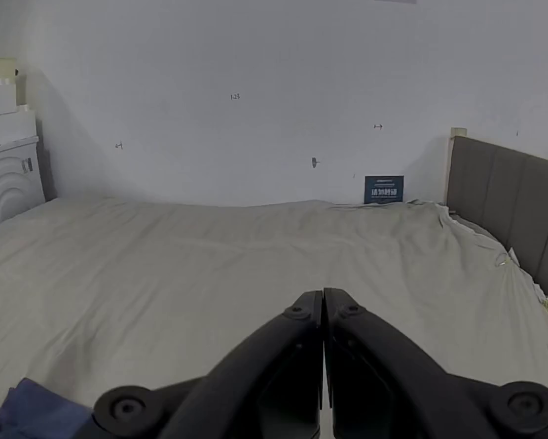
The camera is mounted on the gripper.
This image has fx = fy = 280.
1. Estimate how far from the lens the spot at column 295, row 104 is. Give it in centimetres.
108.8 cm
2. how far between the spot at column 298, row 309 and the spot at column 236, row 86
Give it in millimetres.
1170 mm
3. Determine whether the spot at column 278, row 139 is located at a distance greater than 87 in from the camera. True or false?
false
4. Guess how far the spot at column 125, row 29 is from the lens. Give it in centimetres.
105.7 cm
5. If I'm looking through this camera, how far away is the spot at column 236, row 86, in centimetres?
109.5 cm
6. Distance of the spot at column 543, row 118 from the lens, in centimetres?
88.9 cm
